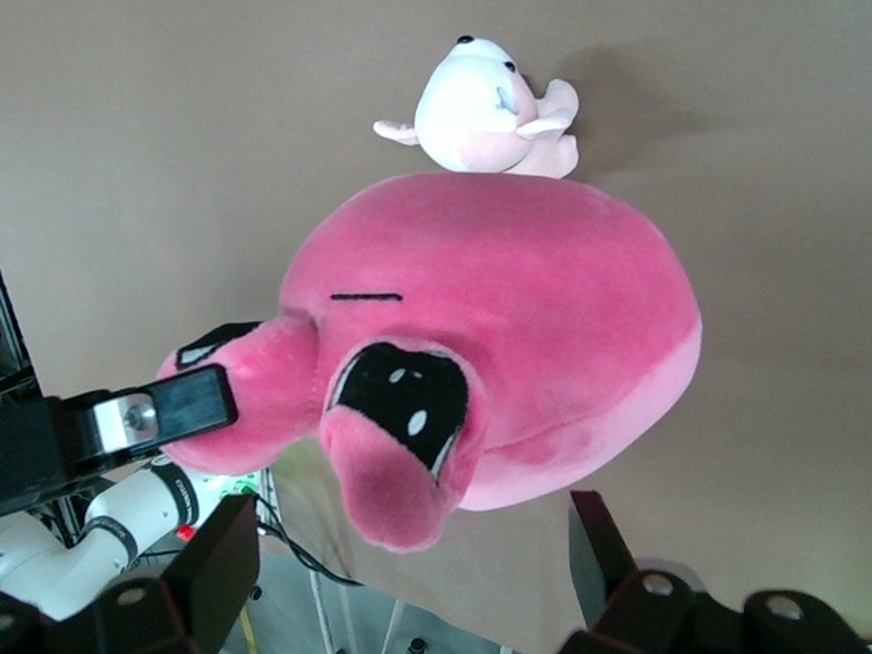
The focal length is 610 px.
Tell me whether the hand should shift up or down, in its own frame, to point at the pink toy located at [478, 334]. up
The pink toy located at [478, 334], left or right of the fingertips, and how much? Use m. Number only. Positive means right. 0.020
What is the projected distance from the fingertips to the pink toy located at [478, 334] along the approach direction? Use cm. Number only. 5.4
